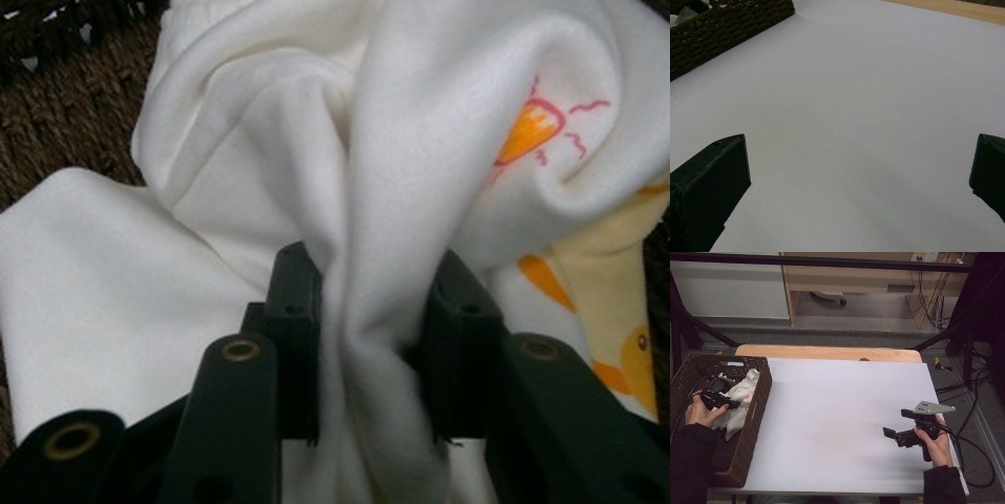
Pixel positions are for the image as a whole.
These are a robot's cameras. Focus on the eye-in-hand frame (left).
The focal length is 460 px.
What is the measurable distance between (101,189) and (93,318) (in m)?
0.03

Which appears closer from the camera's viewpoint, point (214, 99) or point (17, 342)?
point (214, 99)

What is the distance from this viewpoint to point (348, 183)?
8.4cm

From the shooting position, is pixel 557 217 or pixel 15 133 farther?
pixel 15 133

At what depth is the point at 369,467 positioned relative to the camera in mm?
88

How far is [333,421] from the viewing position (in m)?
0.09

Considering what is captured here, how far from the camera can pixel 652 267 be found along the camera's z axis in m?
0.14

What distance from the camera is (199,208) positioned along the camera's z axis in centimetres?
10.5

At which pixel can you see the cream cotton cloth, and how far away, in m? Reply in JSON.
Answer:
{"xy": [289, 159], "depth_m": 0.087}

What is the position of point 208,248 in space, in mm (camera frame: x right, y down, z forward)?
(-32, -1, 113)

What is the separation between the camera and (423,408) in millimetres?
85

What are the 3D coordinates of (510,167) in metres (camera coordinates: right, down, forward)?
(0.033, -0.016, 0.088)

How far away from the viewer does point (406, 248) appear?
0.08m

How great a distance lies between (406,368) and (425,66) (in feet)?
0.18

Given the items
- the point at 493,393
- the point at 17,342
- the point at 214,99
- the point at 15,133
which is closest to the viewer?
the point at 493,393

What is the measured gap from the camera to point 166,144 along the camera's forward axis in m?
0.10

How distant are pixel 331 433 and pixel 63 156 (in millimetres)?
126

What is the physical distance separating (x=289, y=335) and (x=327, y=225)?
2.2 cm
